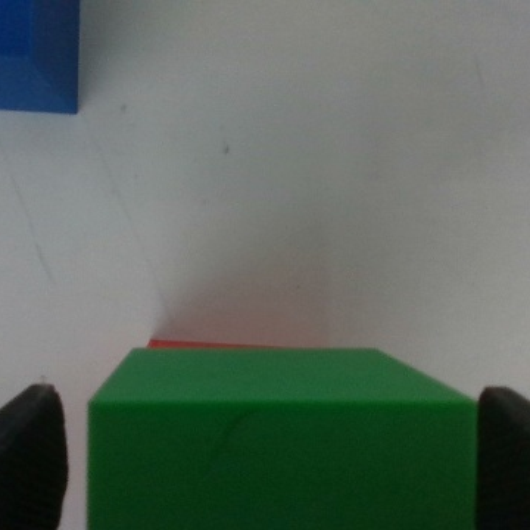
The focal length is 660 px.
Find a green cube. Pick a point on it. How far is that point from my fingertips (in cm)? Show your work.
Where the fingertips would meet: pixel (258, 448), depth ~ 11.9 cm
Green cube: pixel (251, 439), depth ~ 9.1 cm
Ahead = object depth - fingertip depth = 9.1 - 11.9 = -2.8 cm
Right of the fingertips ~ -0.3 cm
Down from the fingertips ~ -0.9 cm
Total distance = sqrt(ahead**2 + right**2 + down**2) = sqrt((-2.8)**2 + (-0.3)**2 + (-0.9)**2) = 3.0 cm
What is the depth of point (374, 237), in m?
0.18
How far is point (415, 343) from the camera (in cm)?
17.9
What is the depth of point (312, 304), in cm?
17.7
